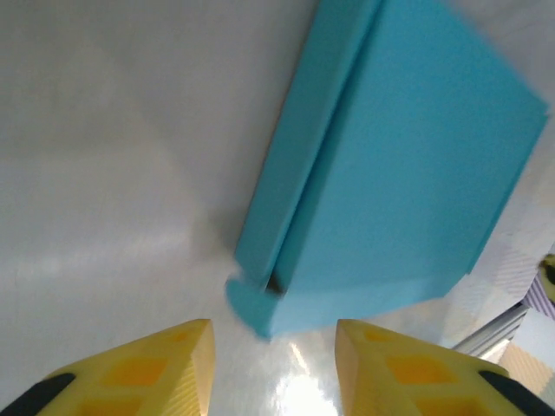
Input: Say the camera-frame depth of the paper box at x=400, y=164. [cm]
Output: Close to 15.5 cm.
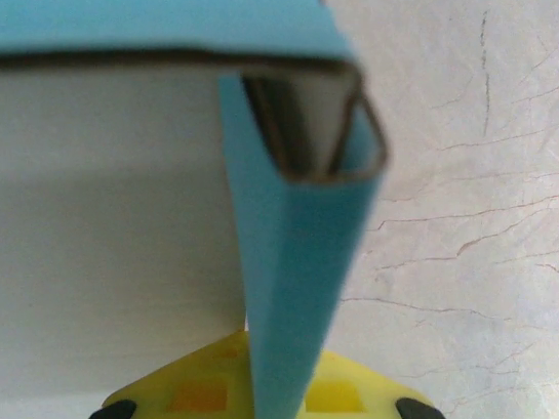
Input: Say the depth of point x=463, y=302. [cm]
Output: Close to 16.2 cm.
